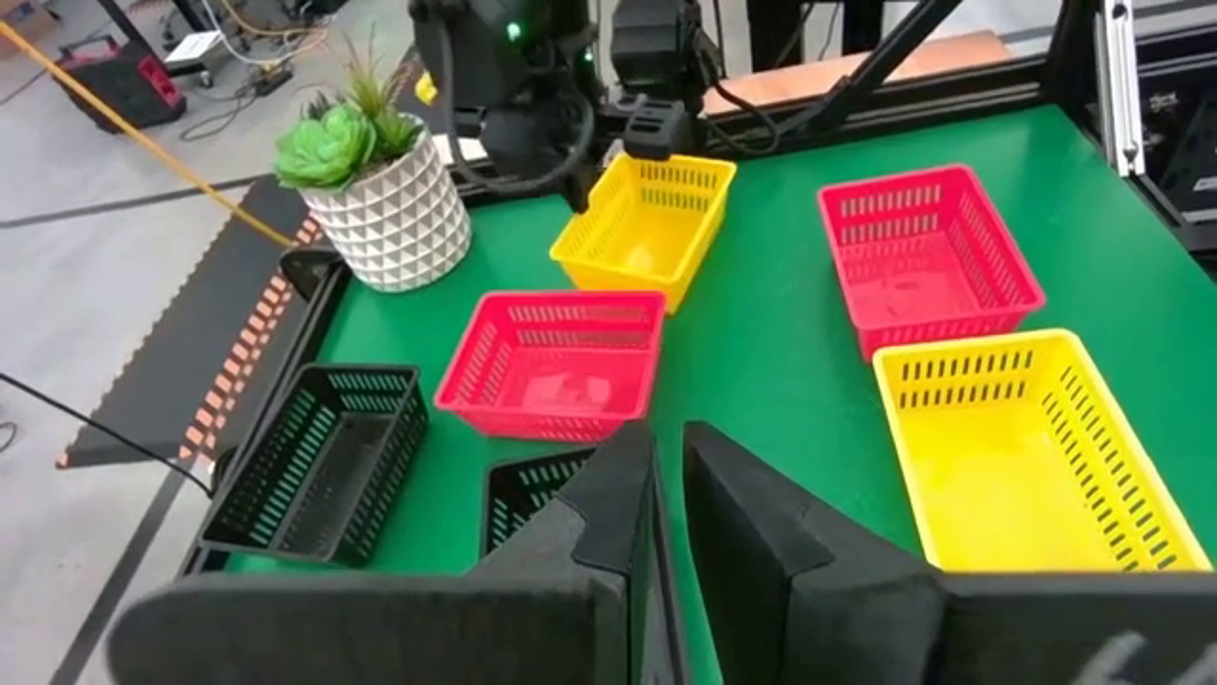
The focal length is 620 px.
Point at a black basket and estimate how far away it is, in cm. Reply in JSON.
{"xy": [301, 507], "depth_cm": 47.3}
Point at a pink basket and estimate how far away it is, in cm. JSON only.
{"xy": [936, 276], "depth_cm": 47.8}
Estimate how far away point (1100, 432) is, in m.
0.33
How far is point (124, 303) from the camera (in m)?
2.41
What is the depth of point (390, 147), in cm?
55.1
